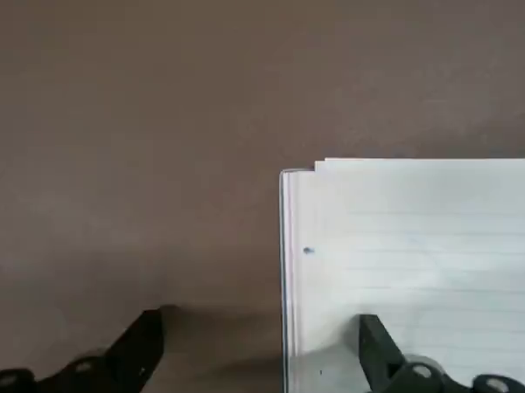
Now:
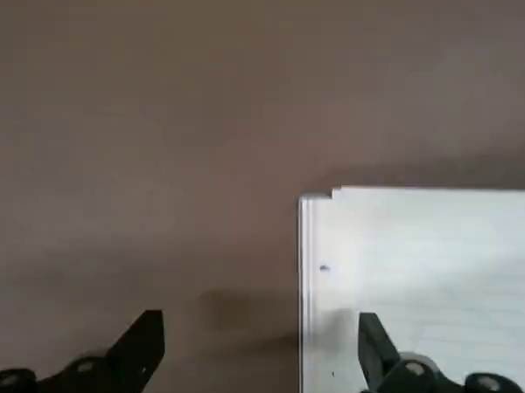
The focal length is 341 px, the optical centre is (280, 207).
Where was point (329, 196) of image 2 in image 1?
[311, 170]
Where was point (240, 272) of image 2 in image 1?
[214, 260]
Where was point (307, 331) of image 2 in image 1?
[292, 319]
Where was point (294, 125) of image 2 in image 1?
[270, 94]
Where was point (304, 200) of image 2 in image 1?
[285, 175]
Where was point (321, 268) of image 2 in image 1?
[305, 250]
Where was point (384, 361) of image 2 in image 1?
on the gripper
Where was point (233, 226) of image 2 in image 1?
[204, 208]
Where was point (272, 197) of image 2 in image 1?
[248, 174]
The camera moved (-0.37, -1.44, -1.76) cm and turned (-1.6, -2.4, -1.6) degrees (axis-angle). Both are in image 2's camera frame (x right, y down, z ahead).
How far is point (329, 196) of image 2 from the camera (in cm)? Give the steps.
Same point in image 1: (311, 170)
Lens distortion: small
With the camera's turn undone = (311, 170) rotated by (1.6, 2.4, 1.6) degrees = (327, 161)
Parallax in y = 161 - 196 = -35 px
Pixels from centre = 161 - 207 = -46 px
Depth = (focal length × move down - pixels from centre × move ahead) / parallax = (341 × (-1.44) - (-46) × (-1.76)) / (-35) = (-491.04 - 80.96) / (-35) = -572 / (-35) = 16.3 cm
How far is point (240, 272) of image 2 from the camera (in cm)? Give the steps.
Same point in image 1: (214, 260)
Lens distortion: small
With the camera's turn undone = (214, 260) rotated by (1.6, 2.4, 1.6) degrees = (228, 248)
Parallax in y = 248 - 272 = -24 px
Pixels from centre = 248 - 207 = 41 px
Depth = (focal length × move down - pixels from centre × move ahead) / parallax = (341 × (-1.44) - 41 × (-1.76)) / (-24) = (-491.04 - (-72.16)) / (-24) = -418.88 / (-24) = 17.5 cm
